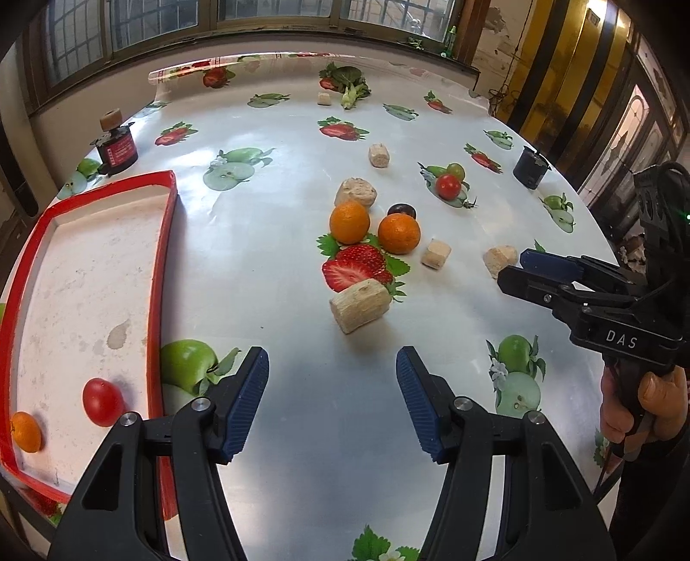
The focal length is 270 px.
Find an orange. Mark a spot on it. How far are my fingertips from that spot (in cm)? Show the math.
Where the fingertips would meet: pixel (331, 352), depth ≈ 13.1 cm
Orange: pixel (348, 217), depth ≈ 20.7 cm
Forward = object depth − fingertip depth = 20.7 − 13.1 = 7.6 cm
Right of the fingertips ≈ 1.4 cm
Down from the fingertips ≈ -8.7 cm
Distance = √(forward² + right² + down²) = √(7.6² + 1.4² + (-8.7)²) = 11.6 cm
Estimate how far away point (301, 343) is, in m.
0.18
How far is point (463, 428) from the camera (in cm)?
6.4
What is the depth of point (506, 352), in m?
0.19
